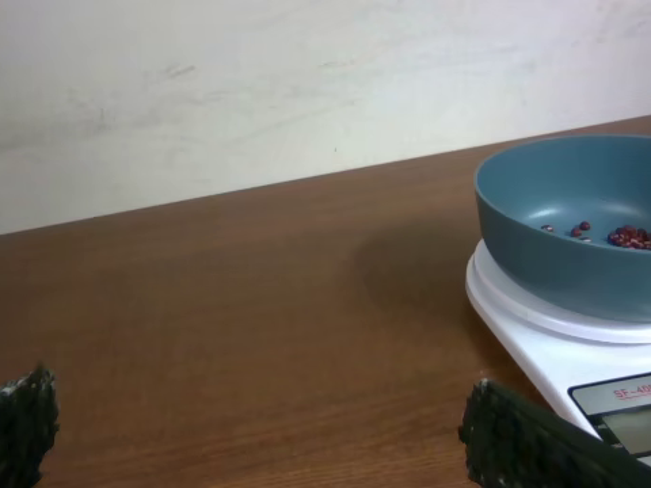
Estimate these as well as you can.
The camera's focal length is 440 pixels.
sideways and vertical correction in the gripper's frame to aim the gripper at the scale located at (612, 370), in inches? Shift 7.9 inches right and 4.2 inches down.
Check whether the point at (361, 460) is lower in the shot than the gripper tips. Yes.
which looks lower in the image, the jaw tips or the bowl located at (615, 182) The jaw tips are lower in the image.
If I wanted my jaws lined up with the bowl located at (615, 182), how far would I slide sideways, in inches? 10.7 inches right or so.
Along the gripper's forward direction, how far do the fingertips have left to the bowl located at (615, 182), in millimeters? That'd be 258 millimeters.
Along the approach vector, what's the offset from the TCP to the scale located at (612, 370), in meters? 0.126 meters or so.
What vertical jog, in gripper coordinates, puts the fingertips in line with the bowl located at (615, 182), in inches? Go 1.3 inches down.
